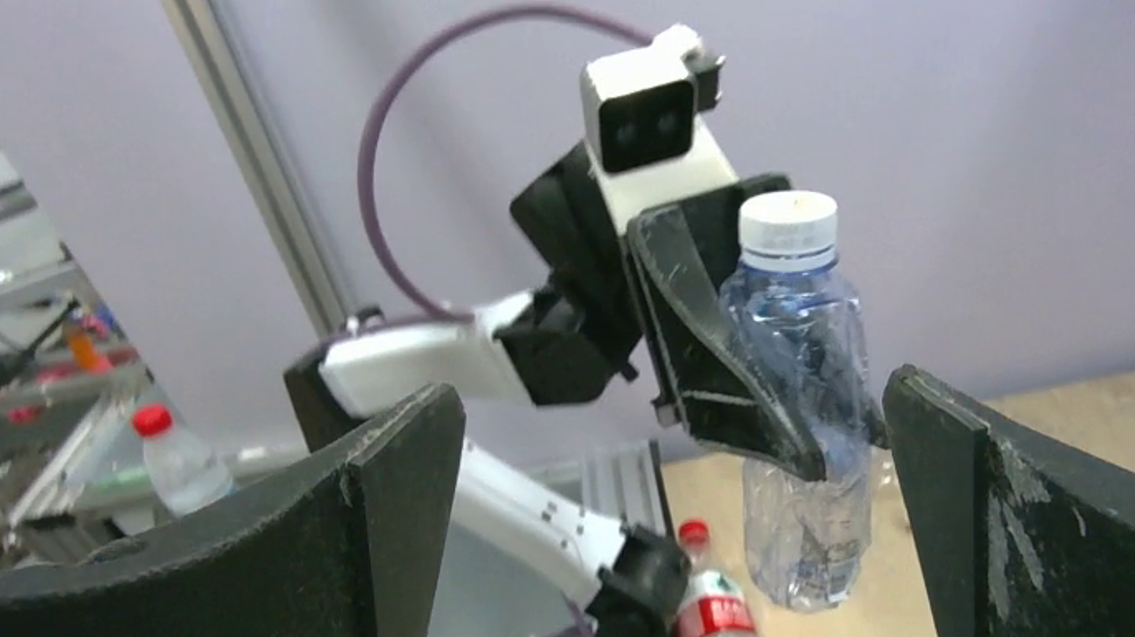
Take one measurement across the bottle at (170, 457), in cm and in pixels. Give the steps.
Real size ≈ 6.4 cm
Edges: (148, 469), (203, 442)
Size in the image = √((203 − 148)² + (469 − 442)²) = 61 px
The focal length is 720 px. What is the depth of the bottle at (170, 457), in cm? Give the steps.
Distance from the camera = focal length × real size / size in the image = 720 × 6.4 / 61 = 75.5 cm
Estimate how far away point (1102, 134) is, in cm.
72.2
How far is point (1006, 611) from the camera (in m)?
0.098
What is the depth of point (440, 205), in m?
0.674
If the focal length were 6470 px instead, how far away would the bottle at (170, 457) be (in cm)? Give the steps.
Distance from the camera = focal length × real size / size in the image = 6470 × 6.4 / 61 = 678.8 cm
